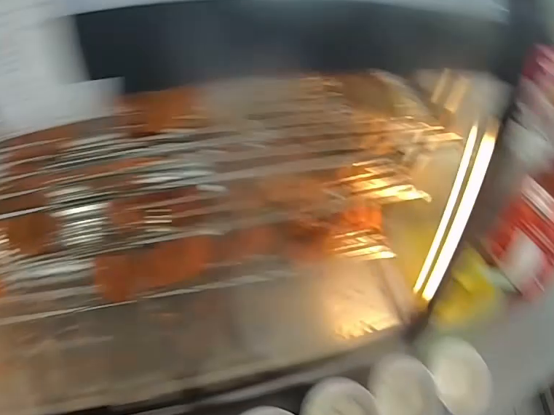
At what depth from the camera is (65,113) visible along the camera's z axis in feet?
0.771

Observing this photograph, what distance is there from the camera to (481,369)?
707mm

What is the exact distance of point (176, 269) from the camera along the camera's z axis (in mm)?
561

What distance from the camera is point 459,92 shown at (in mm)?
505

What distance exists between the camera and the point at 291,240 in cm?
63.3

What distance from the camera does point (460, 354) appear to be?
73.4 centimetres

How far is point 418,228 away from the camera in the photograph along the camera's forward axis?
2.322 ft

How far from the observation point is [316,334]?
64.5 cm

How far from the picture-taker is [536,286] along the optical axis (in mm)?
896
